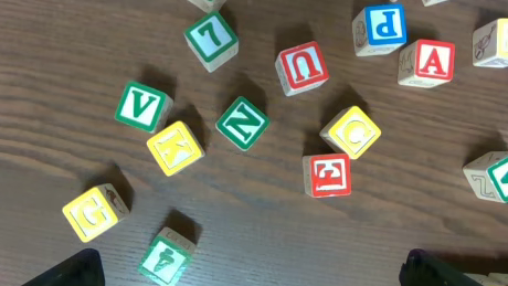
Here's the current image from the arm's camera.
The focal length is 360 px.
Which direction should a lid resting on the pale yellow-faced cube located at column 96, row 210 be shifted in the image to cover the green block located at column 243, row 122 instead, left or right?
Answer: Right.
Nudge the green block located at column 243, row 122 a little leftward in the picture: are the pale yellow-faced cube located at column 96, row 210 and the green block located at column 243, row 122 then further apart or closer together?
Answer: Closer together.
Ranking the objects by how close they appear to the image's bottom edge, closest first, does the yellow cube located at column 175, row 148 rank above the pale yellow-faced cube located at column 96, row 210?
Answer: No.
